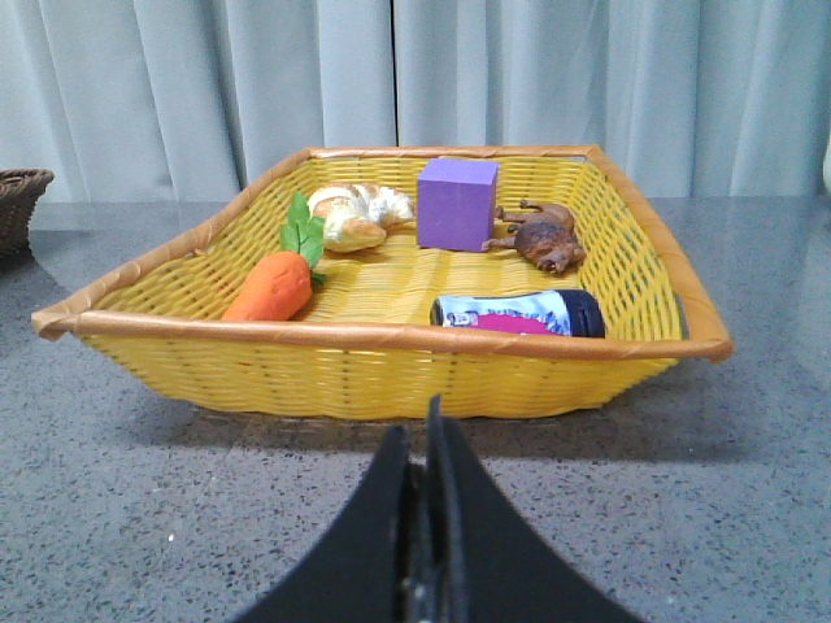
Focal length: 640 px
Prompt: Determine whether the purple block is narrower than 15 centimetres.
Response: yes

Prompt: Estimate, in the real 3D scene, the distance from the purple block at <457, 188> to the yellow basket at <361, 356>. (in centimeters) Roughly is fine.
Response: 27 centimetres

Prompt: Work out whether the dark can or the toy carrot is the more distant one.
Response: the toy carrot

